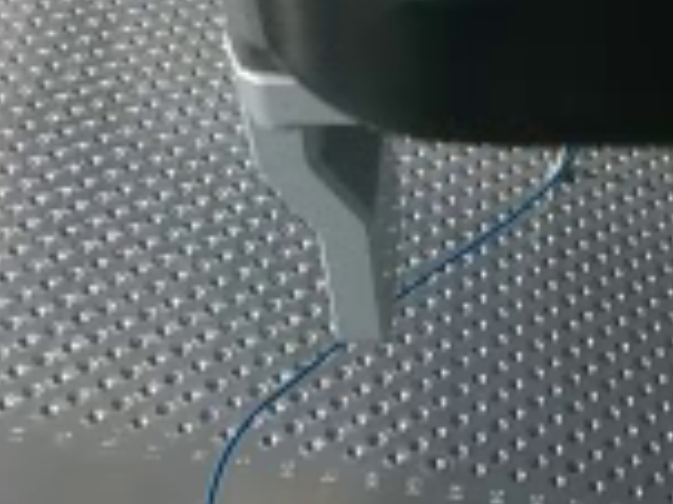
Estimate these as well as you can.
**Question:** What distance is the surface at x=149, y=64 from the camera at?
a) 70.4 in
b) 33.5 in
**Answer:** b)

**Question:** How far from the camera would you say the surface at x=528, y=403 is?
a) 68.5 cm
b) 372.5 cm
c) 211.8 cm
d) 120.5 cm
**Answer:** a)

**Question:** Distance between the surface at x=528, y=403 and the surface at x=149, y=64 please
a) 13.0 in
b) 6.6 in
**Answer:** a)

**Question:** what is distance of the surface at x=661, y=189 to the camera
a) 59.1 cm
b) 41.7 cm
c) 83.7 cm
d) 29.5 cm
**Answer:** c)

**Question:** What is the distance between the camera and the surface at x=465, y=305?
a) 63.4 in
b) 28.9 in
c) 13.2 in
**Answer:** b)

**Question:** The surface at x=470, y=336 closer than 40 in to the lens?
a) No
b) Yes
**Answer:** b)

